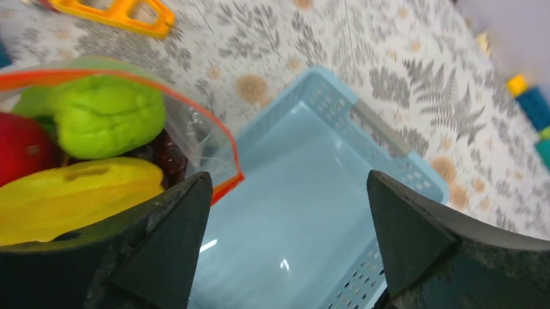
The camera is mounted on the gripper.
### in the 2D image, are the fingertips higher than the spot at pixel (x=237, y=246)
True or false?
True.

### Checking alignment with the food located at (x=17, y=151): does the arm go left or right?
Looks like left.

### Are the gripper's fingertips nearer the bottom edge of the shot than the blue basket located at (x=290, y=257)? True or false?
False.

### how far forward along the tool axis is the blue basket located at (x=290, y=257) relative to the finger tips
0.054m from the fingertips.

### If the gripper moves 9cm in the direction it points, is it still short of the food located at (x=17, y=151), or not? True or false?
false

